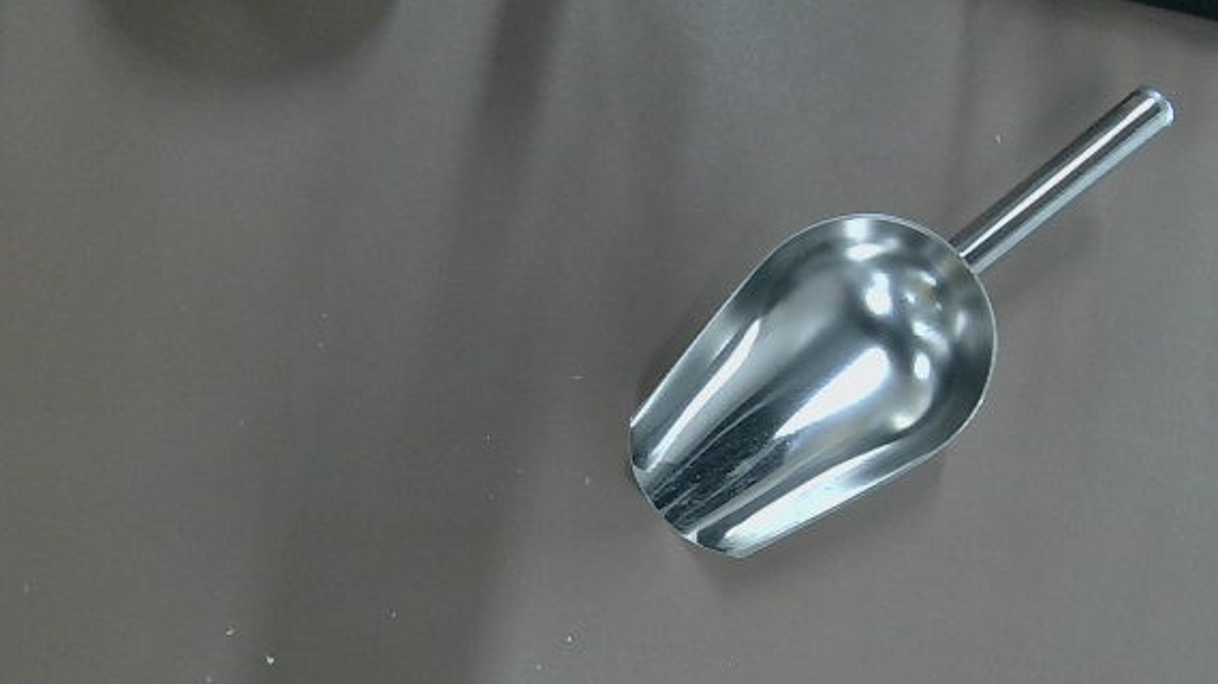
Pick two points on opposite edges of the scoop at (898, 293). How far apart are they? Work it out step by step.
Physical size ~ 8.5 cm
Edges: (819, 222), (990, 377)
Size in pixels = sqrt((990 - 819)**2 + (377 - 222)**2) = 231 px
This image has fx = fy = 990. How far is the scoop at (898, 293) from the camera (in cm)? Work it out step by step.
Depth = focal length * physical size / size in pixels = 990 * 8.5 / 231 = 36.4 cm
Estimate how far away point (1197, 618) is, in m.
0.40
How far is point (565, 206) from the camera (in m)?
0.41
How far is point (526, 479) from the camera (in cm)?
39.8
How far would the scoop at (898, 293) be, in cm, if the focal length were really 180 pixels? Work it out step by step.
Depth = focal length * physical size / size in pixels = 180 * 8.5 / 231 = 6.6 cm
